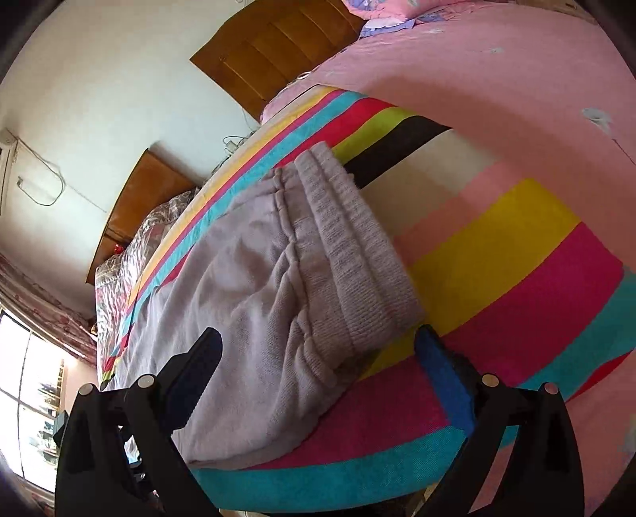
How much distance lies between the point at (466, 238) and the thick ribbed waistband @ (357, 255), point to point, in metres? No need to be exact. The vector from the point at (466, 238) to the thick ribbed waistband @ (357, 255) has a length of 0.06 m.
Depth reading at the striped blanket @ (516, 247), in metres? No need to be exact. In camera coordinates, the striped blanket @ (516, 247) has a depth of 0.10 m.
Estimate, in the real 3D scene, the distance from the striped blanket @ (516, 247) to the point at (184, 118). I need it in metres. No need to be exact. The segment joining the striped blanket @ (516, 247) and the point at (184, 118) has a length of 1.70 m.
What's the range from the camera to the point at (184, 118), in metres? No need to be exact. The camera is separated from the point at (184, 118) by 1.18 m.
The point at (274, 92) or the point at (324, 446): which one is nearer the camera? Of the point at (274, 92) and the point at (324, 446), the camera is closer to the point at (324, 446).
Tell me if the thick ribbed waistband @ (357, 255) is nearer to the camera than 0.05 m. no
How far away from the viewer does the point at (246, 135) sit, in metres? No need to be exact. Relative to the camera, the point at (246, 135) sits at a depth of 1.39 m.
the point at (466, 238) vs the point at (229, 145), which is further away Between the point at (466, 238) and the point at (229, 145), the object deeper in the scene is the point at (229, 145).
